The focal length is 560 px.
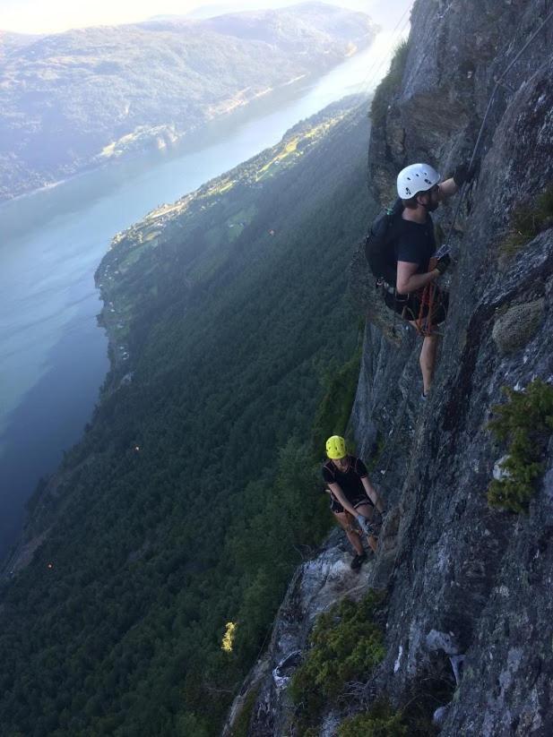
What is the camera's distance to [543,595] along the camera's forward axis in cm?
484

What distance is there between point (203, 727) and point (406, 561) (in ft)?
60.9

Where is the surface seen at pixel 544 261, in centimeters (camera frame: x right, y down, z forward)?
(321, -128, 674)

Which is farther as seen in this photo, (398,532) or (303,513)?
(303,513)

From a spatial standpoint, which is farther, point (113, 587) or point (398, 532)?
point (113, 587)

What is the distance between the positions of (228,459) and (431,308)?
65.7m

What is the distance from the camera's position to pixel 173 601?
55.3 meters

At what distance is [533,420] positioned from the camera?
541 cm

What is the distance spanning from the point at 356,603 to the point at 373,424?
9193mm

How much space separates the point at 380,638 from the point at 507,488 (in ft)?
13.3

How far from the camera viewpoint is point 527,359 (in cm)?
615

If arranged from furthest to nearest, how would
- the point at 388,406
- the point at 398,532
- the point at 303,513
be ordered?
the point at 303,513 → the point at 388,406 → the point at 398,532

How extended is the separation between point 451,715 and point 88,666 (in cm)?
6201

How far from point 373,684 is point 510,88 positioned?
398 inches

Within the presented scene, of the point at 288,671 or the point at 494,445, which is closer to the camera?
the point at 494,445

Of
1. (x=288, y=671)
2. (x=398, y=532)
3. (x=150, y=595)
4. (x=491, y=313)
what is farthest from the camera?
(x=150, y=595)

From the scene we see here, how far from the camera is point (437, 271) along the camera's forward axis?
8.67 meters

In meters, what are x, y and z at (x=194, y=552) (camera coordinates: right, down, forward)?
(-8.53, 19.22, 58.84)

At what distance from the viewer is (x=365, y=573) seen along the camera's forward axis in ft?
37.3

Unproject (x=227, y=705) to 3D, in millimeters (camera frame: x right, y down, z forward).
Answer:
(-2054, 14044, 23438)

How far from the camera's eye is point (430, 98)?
46.2 ft

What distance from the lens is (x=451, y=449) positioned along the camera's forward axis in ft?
23.7

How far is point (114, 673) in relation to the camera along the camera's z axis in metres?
50.6
